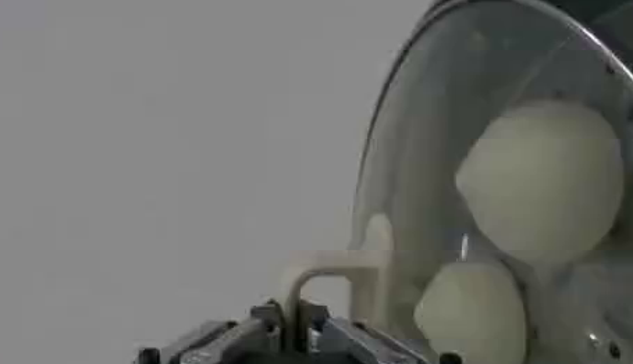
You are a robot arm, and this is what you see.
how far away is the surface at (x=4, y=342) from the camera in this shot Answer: 18.3 inches
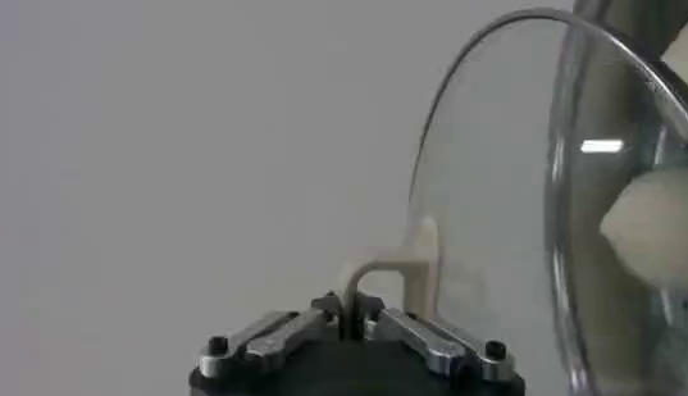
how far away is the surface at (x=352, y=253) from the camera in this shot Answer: 22.4 inches
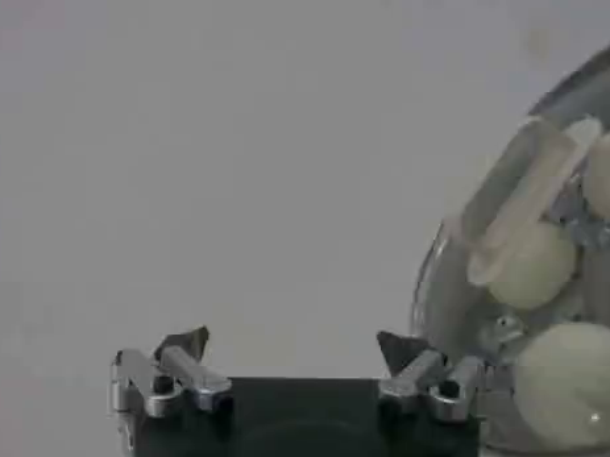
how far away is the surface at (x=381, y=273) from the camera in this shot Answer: 24.3 inches
